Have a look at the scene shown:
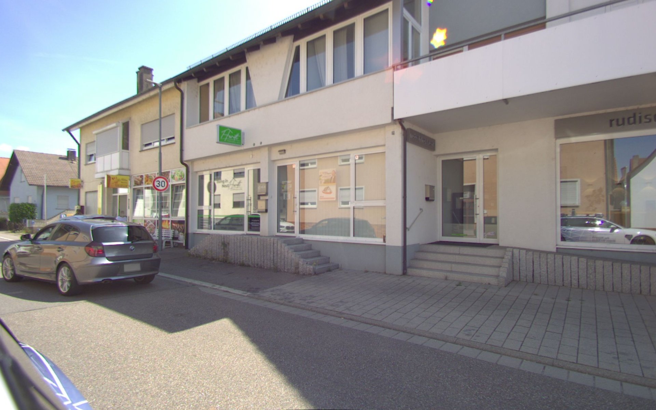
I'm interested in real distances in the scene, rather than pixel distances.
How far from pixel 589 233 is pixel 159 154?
16599 mm

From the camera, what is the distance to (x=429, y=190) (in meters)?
8.85

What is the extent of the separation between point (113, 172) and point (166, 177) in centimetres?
427

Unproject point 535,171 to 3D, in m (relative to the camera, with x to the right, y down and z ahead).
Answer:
(4.91, -0.74, 7.88)

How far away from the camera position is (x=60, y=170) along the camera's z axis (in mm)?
35406

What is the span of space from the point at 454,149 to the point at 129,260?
8029 mm

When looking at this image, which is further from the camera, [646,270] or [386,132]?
[386,132]

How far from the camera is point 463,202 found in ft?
38.5

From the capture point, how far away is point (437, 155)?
9350mm

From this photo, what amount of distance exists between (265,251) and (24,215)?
33229 millimetres

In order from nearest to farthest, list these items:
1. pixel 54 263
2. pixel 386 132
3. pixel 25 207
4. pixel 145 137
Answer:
pixel 54 263 < pixel 386 132 < pixel 145 137 < pixel 25 207

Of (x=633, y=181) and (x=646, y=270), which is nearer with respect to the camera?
(x=646, y=270)

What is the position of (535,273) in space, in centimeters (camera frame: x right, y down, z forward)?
(433, 138, 695)

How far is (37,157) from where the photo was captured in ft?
117

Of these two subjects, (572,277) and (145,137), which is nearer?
(572,277)

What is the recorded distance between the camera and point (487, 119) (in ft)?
26.1

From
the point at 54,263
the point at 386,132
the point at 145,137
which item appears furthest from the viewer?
the point at 145,137

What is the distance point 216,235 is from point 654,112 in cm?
1223

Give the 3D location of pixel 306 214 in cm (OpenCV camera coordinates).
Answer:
(-51, 30, 1041)

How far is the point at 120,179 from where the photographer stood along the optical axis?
16583mm

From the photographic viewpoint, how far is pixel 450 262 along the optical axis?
25.6ft

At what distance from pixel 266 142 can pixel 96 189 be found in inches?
583

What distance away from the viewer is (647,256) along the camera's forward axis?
668cm
